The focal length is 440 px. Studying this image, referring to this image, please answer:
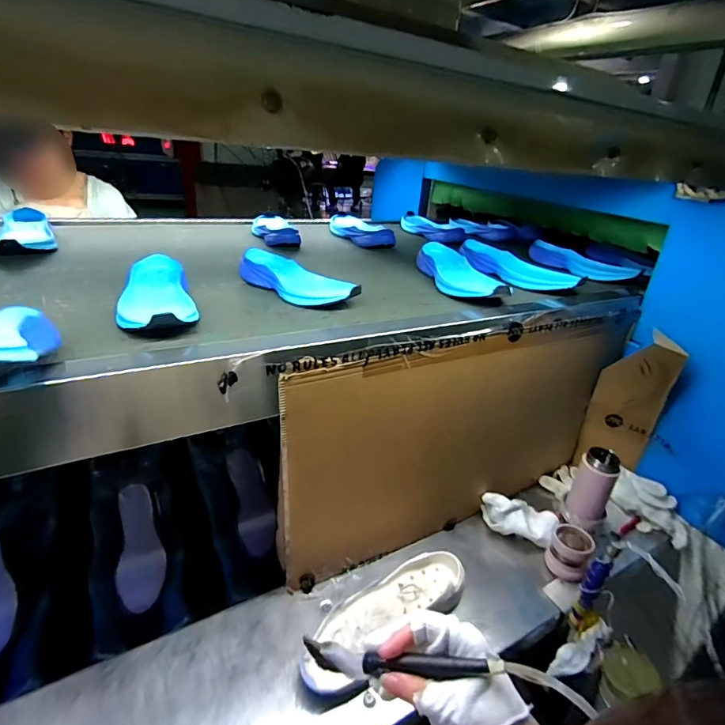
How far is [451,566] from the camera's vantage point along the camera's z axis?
743 mm

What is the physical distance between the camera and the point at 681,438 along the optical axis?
87.6cm

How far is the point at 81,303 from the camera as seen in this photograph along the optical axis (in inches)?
23.96

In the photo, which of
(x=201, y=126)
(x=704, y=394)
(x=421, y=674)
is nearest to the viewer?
(x=201, y=126)

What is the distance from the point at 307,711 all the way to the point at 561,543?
0.474m

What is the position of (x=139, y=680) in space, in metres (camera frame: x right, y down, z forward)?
(-0.288, 0.409, 0.605)

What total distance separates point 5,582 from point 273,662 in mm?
442

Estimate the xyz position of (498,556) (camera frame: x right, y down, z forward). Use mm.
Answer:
(250, 354, 820)

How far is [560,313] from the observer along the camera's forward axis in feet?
2.549

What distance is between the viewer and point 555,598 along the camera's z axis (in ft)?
2.468

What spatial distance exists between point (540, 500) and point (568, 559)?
0.692ft

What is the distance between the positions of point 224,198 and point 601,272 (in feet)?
5.986

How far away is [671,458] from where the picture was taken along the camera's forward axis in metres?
0.903

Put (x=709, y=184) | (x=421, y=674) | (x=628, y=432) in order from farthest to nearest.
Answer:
(x=628, y=432) → (x=709, y=184) → (x=421, y=674)

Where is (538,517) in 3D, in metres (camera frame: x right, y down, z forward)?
(0.342, 0.298, 0.860)

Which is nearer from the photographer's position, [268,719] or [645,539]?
[268,719]

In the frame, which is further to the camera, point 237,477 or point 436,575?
point 237,477

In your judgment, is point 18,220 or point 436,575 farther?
point 18,220

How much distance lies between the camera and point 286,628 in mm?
674

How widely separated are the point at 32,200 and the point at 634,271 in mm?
1700

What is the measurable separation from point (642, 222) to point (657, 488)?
558mm

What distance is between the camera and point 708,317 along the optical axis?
79.2 cm

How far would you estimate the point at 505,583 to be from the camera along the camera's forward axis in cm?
77.8
